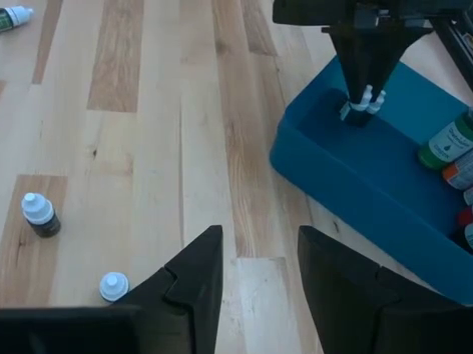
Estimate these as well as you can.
Counting only the direction the gripper points, the dark bottle at [38, 210] is ahead of the jaw tips by 9.7 cm.
The sideways correction needed to align the end effector with the white cap at [113, 284] is 8.0 cm to the left.
To center on the dark bottle at [38, 210], the arm must translate left.
Going by the hand-eye camera, the hand must shift toward the white cap at [113, 284] down.
